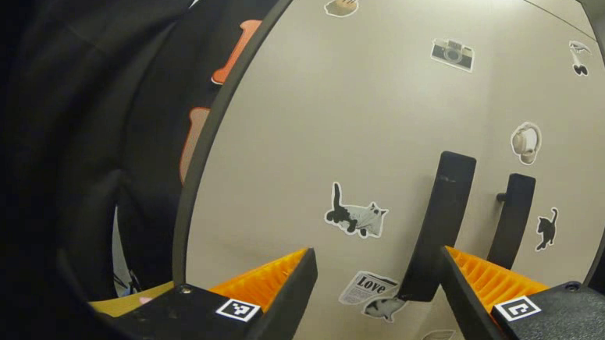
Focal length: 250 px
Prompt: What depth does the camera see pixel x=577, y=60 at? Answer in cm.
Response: 15.0

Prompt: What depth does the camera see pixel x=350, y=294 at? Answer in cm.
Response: 20.4

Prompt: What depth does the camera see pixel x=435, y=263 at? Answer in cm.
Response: 15.9

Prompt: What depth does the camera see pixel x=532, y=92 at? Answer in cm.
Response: 17.2

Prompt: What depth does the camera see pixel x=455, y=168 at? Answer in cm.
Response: 16.0

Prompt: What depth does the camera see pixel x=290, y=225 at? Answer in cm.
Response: 21.6

